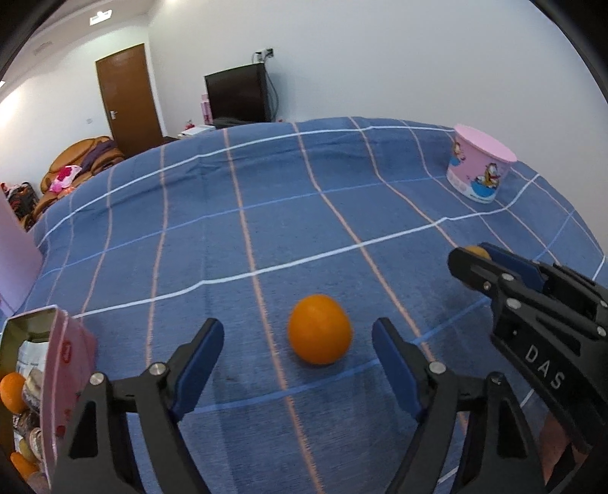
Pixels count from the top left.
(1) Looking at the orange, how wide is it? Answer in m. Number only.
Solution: 0.034
